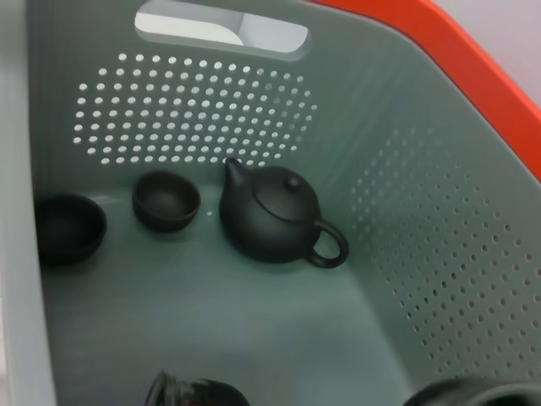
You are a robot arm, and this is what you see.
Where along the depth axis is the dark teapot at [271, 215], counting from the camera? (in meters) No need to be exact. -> Roughly 0.37 meters from the viewpoint.
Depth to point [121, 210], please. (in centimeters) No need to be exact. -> I'd estimate 38 centimeters.
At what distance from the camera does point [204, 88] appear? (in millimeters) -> I'd estimate 345 millimeters.
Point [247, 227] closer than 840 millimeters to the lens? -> Yep
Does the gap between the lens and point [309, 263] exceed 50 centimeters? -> Nope
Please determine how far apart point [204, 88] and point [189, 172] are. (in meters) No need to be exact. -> Roughly 0.08 meters.
